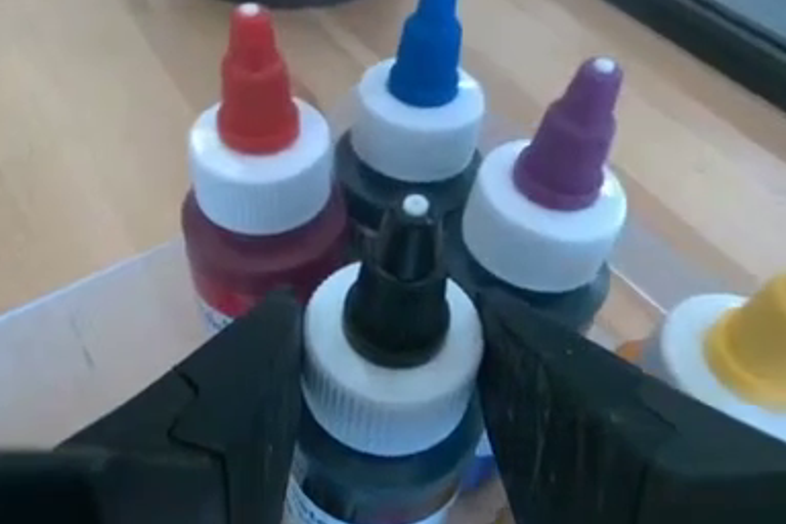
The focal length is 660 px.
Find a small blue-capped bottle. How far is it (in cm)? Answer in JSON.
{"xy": [406, 148], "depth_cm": 13.7}
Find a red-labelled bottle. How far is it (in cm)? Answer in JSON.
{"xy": [260, 207], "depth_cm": 12.6}
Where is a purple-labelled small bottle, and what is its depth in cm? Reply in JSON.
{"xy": [533, 240], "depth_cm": 11.7}
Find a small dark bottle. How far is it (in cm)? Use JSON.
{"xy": [394, 328], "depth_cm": 9.3}
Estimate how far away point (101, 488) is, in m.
0.034
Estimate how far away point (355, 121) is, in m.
0.146
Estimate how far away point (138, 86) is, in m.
0.301
